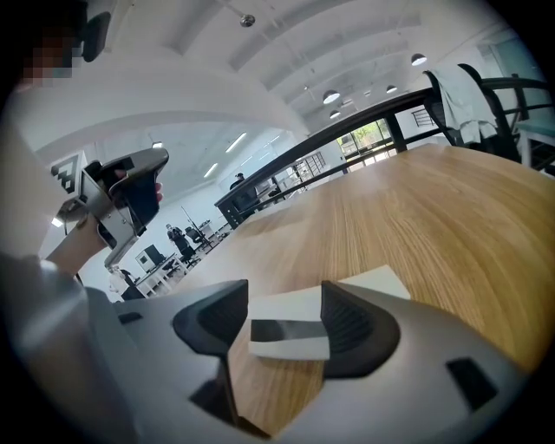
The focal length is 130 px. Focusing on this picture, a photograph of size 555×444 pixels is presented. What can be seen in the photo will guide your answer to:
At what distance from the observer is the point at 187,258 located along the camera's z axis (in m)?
3.532

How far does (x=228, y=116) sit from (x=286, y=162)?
1766 mm

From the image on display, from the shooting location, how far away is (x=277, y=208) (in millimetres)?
749

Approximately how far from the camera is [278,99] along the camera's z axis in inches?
146.97

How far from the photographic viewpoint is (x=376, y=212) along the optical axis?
0.231 m

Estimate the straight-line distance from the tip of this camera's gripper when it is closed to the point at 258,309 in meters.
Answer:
0.116

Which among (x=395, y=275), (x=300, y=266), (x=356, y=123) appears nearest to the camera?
(x=395, y=275)

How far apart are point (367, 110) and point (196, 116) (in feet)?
6.161

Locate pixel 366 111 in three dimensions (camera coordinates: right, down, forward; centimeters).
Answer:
(45.6, -57.0, 49.8)

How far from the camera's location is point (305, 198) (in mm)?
623

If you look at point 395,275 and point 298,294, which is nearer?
point 395,275

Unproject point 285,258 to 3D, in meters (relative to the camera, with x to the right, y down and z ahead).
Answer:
(0.012, 0.084, 0.269)

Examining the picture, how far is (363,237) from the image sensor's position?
198mm

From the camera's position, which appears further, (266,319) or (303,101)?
(303,101)

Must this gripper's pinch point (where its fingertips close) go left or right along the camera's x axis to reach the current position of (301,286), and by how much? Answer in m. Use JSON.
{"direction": "right", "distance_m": 0.039}

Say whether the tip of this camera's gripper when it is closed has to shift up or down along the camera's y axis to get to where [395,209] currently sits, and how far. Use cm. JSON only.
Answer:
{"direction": "up", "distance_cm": 7.1}

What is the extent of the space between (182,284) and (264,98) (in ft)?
13.925

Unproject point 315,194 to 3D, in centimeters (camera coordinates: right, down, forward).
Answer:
(16.1, -11.1, 58.3)

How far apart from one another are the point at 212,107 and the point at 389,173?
2175 mm

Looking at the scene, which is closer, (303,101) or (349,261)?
(349,261)

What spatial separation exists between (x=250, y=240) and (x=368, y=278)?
43.2 cm

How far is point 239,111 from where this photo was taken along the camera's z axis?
1.875 m

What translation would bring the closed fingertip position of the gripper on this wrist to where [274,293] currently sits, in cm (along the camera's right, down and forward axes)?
(-0.2, 6.8, 8.9)

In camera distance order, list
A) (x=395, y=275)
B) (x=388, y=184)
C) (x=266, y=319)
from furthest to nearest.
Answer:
1. (x=388, y=184)
2. (x=266, y=319)
3. (x=395, y=275)

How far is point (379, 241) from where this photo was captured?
169 millimetres

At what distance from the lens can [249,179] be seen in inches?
40.30

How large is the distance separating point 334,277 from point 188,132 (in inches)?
189.80
